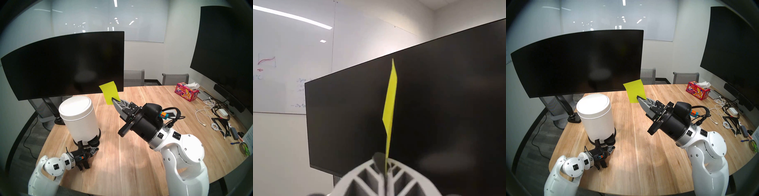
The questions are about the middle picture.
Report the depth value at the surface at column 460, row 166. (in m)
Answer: I'd estimate 0.375m.
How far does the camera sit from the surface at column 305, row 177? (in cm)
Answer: Looks like 176.5cm.
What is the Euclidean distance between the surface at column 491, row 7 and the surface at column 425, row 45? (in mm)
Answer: 2893mm
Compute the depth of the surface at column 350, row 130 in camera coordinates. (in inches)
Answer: It's roughly 24.6in from the lens.
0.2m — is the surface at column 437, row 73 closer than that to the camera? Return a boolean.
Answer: False
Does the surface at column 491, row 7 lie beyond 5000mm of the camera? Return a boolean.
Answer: False
